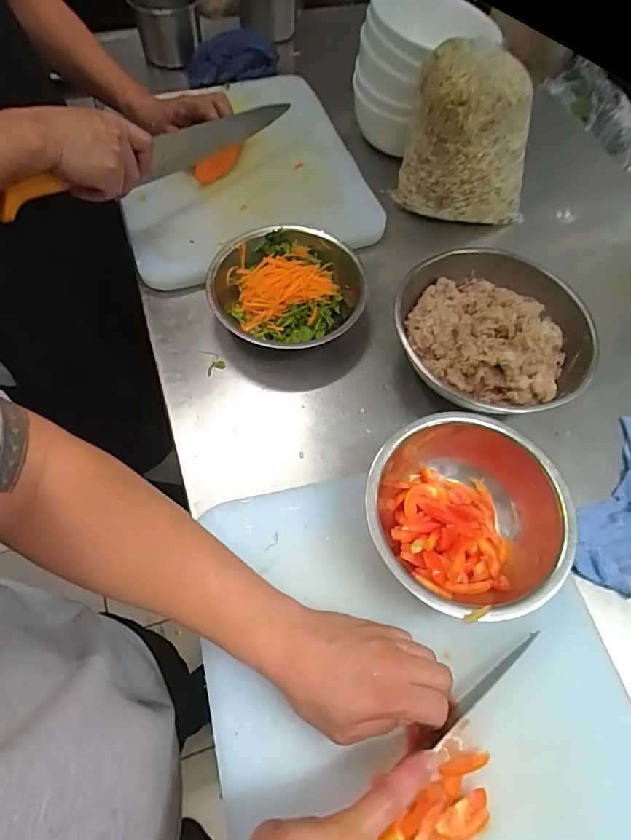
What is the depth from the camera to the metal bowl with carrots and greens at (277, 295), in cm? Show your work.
Opposite edges: (206, 287), (366, 287)
Actual span across the line of sight: about 19.6 cm
Apparent span = 366 - 206 = 160 px
Focal length: about 480 px
Depth = focal length * actual span / apparent span = 480 * 19.6 / 160 = 58.8 cm
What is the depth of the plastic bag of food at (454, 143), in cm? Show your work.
Opposite edges: (476, 40), (453, 221)
Actual span across the line of sight: about 23.9 cm
Apparent span = sqrt((476 - 453)^2 + (221 - 40)^2) = 182 px
Depth = focal length * actual span / apparent span = 480 * 23.9 / 182 = 63.0 cm
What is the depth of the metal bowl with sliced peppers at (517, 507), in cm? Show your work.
Opposite edges: (366, 519), (576, 520)
Actual span across the line of sight: about 18.7 cm
Apparent span = sqrt((576 - 366)^2 + (520 - 519)^2) = 210 px
Depth = focal length * actual span / apparent span = 480 * 18.7 / 210 = 42.7 cm
